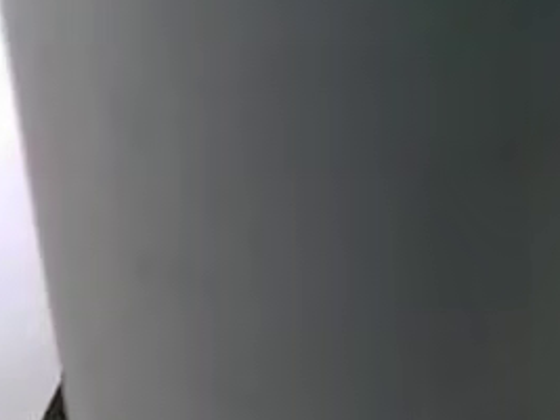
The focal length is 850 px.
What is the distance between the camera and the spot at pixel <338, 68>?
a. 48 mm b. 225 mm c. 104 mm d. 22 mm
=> a
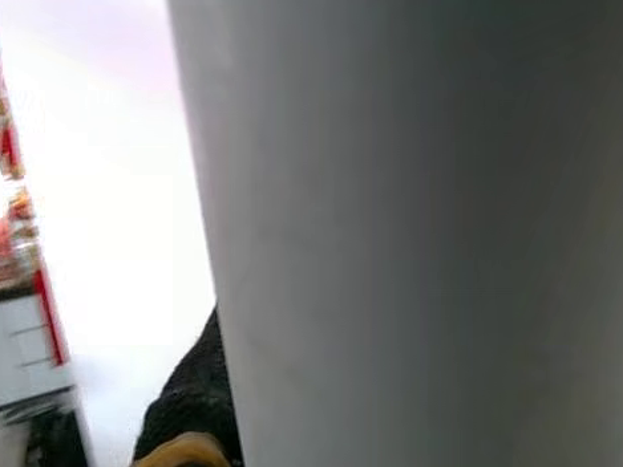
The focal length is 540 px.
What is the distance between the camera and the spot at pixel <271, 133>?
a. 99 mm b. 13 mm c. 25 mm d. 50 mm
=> d
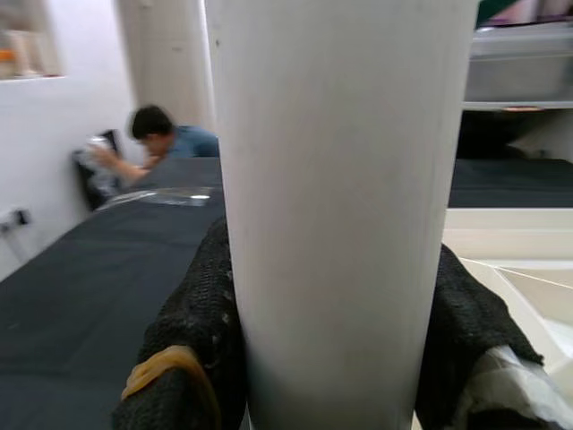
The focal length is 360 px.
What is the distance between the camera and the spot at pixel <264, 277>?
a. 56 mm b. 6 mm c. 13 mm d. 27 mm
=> a
